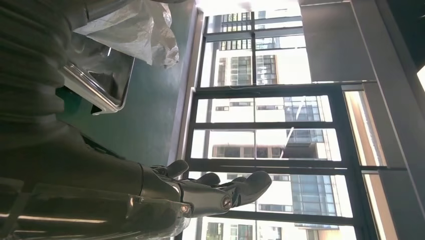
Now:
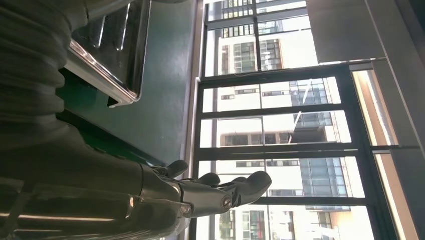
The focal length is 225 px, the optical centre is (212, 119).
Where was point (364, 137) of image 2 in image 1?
[353, 156]
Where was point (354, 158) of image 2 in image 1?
[343, 176]
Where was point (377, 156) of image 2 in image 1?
[366, 176]
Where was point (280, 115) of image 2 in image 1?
[273, 129]
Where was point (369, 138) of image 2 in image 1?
[359, 158]
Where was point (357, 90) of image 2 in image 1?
[348, 110]
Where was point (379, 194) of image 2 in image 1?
[367, 215]
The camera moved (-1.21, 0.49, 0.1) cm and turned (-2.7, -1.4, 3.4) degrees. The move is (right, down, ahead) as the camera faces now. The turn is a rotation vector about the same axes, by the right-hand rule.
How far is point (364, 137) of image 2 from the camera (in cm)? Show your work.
Match in image 1: (353, 156)
Lens distortion: small
Without the rotation = (353, 156) rotated by (2.7, 1.4, -3.4) degrees = (362, 137)
Shift in x = 362 - 364 = -2 px, too small to triangulate
Depth by eye ~ 166.3 cm
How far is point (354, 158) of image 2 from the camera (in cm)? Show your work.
Match in image 1: (343, 176)
Lens distortion: small
Without the rotation = (343, 176) rotated by (2.7, 1.4, -3.4) degrees = (352, 158)
Shift in x = 352 - 354 = -2 px, too small to triangulate
Depth by eye ~ 165.4 cm
